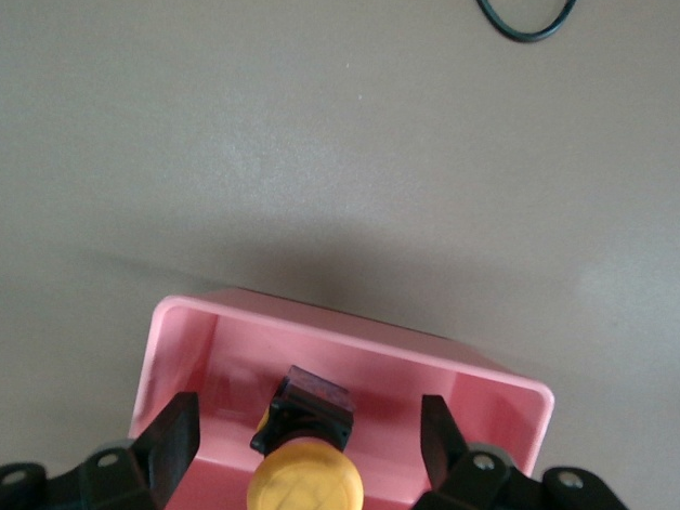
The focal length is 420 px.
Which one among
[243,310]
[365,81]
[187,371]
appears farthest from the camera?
[365,81]

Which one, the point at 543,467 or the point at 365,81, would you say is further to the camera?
the point at 543,467

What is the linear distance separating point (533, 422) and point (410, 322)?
75mm

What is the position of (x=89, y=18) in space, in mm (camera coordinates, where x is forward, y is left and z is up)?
(193, 116, 110)

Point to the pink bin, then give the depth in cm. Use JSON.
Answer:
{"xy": [361, 345], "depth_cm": 15.1}

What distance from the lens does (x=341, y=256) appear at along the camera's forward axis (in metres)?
0.21

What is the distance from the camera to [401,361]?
0.22 metres

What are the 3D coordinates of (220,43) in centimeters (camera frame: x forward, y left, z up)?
(19.8, 5.7, 10.0)

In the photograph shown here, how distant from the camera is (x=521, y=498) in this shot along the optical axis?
10.1 cm

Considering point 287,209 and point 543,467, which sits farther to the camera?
point 543,467

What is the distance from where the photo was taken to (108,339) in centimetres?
20.8

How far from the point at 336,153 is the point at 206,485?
0.569 ft

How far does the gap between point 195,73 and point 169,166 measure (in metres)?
0.05

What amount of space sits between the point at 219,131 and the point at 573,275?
194mm

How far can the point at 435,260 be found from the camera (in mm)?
213

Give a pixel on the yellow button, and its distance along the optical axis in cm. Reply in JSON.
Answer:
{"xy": [304, 483], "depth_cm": 13.4}

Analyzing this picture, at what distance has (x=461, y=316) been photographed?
0.711 feet

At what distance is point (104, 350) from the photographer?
8.19 inches

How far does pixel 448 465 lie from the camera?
0.12 metres
